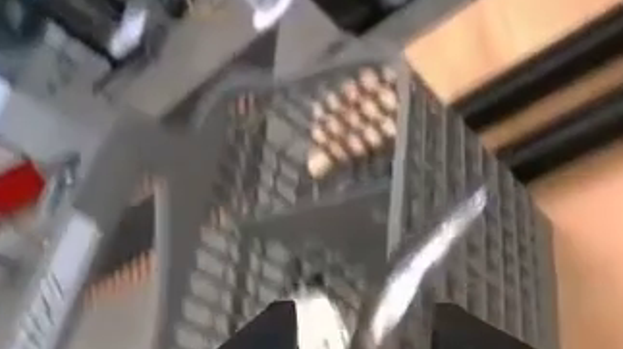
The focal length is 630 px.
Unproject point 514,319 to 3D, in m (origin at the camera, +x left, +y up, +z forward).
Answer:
(-0.082, -0.059, 0.247)

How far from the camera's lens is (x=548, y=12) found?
397 mm

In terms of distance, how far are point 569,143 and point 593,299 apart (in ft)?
0.27

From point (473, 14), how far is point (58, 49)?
3976 millimetres

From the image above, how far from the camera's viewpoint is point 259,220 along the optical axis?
26.6 centimetres

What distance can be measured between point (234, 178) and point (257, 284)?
0.05 meters

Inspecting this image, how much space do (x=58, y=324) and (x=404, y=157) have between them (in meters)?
0.13

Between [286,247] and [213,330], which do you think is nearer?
[213,330]

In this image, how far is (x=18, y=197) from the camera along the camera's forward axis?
3238 mm

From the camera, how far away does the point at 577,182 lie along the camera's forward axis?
31.7cm

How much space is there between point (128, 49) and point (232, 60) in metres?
1.20

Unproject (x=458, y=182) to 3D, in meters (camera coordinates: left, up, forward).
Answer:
(-0.058, -0.003, 0.249)

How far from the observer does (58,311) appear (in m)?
0.20

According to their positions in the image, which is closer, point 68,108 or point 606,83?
point 606,83

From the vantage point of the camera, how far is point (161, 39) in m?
3.85

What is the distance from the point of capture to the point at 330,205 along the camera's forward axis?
24.5 centimetres

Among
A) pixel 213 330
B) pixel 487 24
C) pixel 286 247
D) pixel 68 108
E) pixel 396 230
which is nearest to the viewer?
pixel 396 230

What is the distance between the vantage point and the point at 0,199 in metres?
3.17

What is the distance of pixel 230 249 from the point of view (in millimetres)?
258

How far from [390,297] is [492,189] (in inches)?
4.18

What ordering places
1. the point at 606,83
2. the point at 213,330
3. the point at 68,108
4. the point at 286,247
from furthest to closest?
the point at 68,108 > the point at 606,83 > the point at 286,247 > the point at 213,330

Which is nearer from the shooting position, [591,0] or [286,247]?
[286,247]

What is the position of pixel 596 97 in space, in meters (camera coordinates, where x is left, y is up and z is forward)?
(-0.145, 0.039, 0.319)
